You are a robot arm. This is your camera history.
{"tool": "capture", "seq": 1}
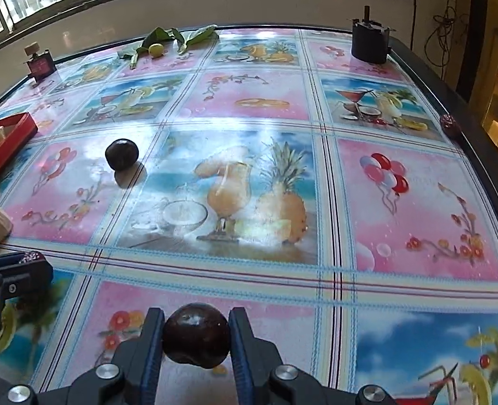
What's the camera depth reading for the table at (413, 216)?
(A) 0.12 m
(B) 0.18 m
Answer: (B)
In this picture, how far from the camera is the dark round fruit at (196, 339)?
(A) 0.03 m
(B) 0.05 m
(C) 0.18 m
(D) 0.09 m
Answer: (D)
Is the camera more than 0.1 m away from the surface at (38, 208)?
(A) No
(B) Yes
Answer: (B)
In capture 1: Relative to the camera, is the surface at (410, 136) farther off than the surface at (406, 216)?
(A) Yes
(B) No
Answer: (A)
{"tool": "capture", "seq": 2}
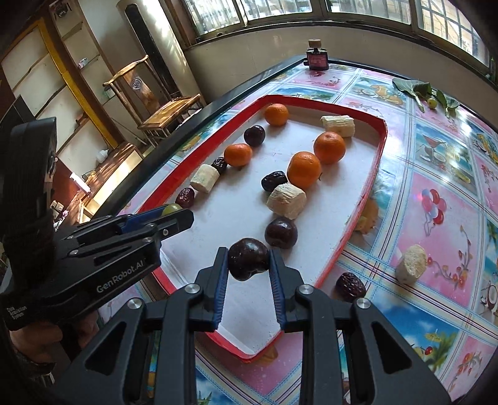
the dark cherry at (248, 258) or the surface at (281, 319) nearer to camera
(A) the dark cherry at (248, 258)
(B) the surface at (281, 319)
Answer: (B)
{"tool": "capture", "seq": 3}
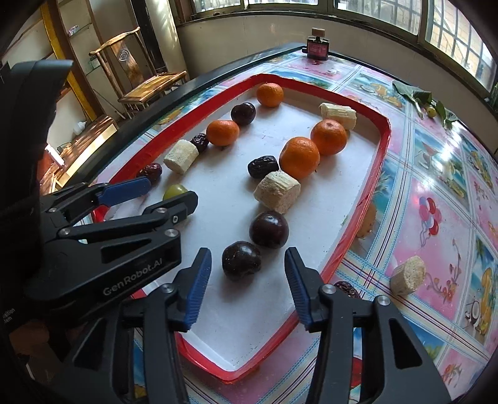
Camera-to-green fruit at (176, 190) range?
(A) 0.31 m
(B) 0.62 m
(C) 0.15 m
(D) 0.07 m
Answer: (C)
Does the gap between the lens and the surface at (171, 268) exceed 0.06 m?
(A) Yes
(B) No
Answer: (A)
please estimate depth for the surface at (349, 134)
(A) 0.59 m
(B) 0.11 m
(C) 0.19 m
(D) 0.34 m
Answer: (C)
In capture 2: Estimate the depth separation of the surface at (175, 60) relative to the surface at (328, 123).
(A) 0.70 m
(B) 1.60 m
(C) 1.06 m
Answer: (C)
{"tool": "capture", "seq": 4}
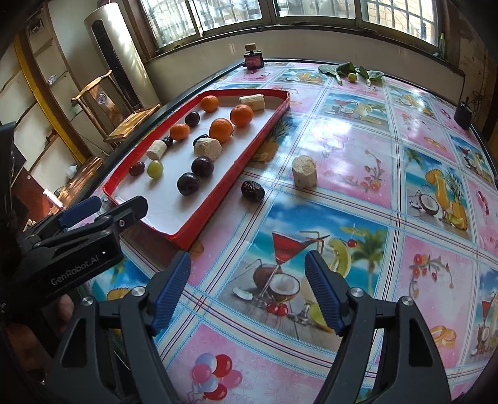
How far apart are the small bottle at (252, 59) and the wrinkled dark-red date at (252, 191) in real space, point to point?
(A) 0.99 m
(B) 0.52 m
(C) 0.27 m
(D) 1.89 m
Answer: (B)
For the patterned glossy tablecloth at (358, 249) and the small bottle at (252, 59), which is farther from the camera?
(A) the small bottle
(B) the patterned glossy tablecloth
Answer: (A)
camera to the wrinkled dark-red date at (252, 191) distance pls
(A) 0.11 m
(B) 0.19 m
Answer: (B)
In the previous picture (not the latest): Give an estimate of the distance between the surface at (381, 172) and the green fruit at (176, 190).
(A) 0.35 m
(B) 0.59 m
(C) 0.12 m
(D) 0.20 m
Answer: (D)
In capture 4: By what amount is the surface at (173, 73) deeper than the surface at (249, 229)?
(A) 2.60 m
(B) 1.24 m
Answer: (B)
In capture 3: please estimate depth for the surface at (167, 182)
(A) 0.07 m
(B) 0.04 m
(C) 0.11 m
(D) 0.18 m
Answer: (D)
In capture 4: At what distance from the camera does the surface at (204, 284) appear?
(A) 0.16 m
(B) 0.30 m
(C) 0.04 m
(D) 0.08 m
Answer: (A)
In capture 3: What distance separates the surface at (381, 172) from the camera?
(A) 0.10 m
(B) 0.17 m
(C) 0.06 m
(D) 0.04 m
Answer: (B)
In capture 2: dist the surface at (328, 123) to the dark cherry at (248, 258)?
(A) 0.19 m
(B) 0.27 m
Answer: (A)
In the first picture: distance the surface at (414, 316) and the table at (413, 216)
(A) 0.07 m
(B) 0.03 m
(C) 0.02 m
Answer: (A)
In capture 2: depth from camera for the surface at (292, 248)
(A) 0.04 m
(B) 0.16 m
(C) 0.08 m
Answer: (B)
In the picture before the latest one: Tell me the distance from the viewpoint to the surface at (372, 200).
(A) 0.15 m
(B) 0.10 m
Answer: (A)
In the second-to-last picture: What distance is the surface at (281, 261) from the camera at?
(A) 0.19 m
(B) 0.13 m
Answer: (B)
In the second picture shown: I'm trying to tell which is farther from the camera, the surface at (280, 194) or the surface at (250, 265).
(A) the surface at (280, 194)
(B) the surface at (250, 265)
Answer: (A)
